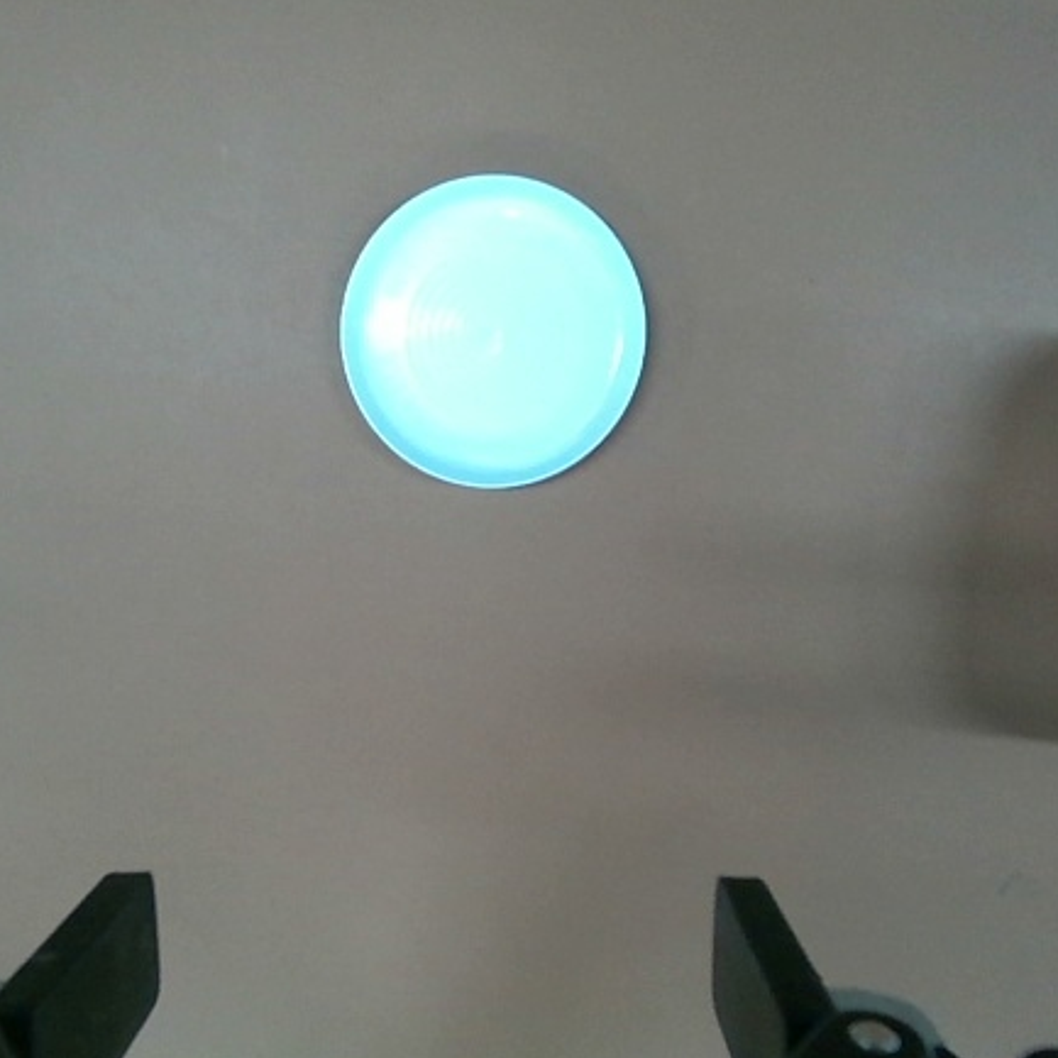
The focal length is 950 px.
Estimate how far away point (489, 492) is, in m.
0.611
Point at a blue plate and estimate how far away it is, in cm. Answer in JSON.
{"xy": [497, 331], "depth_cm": 58.3}
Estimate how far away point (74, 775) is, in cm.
66.2
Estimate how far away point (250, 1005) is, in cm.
68.7
